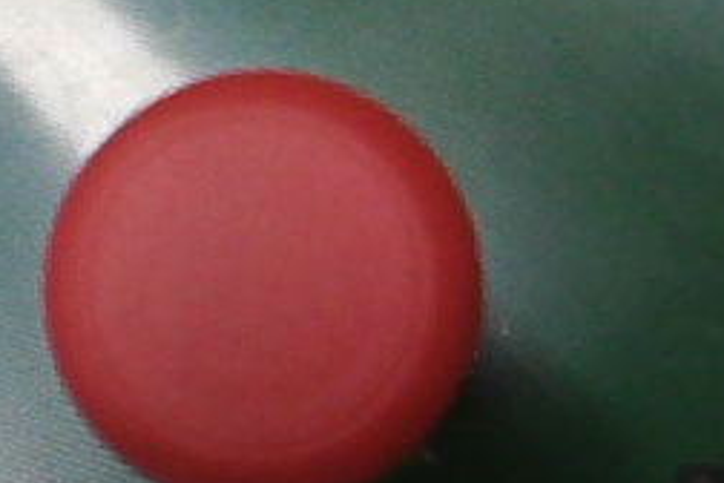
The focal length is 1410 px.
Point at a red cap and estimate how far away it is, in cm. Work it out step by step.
Position in the image: (268, 291)
Endpoints: (121, 455), (410, 124)
Size in the image = √((410 − 121)² + (455 − 124)²) = 439 px
True size ≈ 3.7 cm
Depth = focal length × true size ÷ size in the image = 1410 × 3.7 ÷ 439 = 11.9 cm
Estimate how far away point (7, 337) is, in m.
0.199
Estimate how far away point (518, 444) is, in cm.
18.8
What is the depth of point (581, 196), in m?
0.193
